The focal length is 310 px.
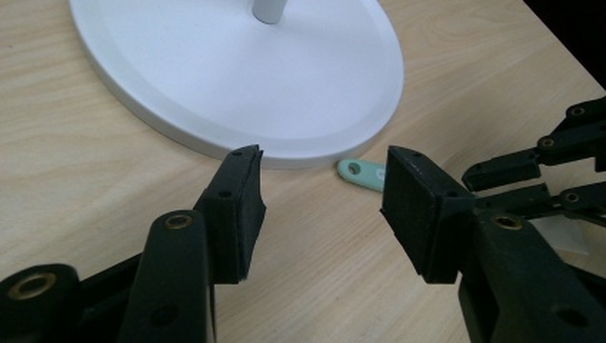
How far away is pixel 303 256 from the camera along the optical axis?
0.154 meters

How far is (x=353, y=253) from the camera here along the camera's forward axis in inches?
6.46

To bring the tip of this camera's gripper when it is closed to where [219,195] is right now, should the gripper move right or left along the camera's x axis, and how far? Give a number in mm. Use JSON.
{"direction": "left", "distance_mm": 31}

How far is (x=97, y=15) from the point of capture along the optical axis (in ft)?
0.507

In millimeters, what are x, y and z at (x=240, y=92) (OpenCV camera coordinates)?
(-34, -43, 168)

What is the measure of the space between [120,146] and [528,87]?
36.3 centimetres

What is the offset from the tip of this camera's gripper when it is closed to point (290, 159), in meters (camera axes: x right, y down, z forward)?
(-0.016, -0.008, 0.050)

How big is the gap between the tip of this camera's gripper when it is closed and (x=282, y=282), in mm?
63

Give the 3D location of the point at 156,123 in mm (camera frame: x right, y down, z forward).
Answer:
(-70, -23, 149)

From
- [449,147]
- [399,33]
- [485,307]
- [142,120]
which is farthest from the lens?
[399,33]

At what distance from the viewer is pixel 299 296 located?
14.5cm

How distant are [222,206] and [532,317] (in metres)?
0.065

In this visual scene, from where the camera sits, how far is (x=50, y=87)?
14.3 centimetres

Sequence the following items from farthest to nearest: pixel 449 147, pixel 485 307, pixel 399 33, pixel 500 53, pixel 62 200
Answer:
pixel 500 53 → pixel 399 33 → pixel 449 147 → pixel 62 200 → pixel 485 307

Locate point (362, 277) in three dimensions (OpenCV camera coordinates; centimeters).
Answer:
(3.1, 5.5, 16.0)

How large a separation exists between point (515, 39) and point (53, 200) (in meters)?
0.439

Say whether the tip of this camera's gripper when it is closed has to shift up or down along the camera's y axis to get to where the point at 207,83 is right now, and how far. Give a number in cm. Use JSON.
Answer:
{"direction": "up", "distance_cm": 4.8}

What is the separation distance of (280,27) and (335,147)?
0.089 metres

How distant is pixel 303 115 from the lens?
0.583 ft

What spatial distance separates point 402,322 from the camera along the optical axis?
0.158 meters

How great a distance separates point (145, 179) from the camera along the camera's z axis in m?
0.142

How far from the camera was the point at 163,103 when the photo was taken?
5.82 inches

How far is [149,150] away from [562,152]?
22.4 centimetres

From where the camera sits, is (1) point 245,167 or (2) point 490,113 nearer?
(1) point 245,167

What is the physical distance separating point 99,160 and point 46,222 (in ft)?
0.103

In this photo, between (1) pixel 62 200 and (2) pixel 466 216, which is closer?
(2) pixel 466 216
